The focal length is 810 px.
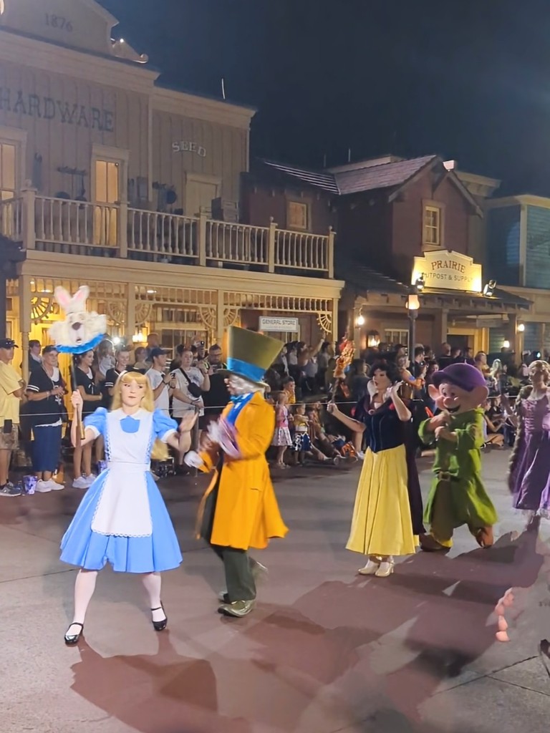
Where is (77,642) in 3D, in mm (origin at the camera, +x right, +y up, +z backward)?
(-1207, -1689, -4949)

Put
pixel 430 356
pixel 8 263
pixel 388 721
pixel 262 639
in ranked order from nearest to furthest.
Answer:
1. pixel 388 721
2. pixel 262 639
3. pixel 8 263
4. pixel 430 356

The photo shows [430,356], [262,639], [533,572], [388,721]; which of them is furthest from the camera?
[430,356]

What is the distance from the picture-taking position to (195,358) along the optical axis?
40.4 feet

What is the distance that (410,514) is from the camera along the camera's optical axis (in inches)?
262

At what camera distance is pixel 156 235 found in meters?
15.2

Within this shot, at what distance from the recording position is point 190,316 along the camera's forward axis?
16906 millimetres

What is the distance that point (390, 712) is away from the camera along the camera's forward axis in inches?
161

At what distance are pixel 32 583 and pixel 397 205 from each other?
17.6 metres

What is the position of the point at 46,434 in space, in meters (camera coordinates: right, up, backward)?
(-2.75, -0.83, -9.77)

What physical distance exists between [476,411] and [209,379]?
16.7 ft

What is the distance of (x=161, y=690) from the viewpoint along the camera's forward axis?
4309 mm

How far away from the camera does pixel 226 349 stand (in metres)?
5.85

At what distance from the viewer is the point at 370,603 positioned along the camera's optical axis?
5.87 meters

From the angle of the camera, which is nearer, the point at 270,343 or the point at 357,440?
the point at 270,343

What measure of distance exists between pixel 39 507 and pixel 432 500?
4362 mm

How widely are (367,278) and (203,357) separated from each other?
8.39 meters

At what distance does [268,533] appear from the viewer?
18.3ft

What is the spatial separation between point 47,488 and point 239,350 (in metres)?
5.13

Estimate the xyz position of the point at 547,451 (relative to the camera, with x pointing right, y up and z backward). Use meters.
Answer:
(2.81, -0.88, -8.35)

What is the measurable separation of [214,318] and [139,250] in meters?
2.15

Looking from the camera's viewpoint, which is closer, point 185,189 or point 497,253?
point 185,189

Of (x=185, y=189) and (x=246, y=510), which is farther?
(x=185, y=189)
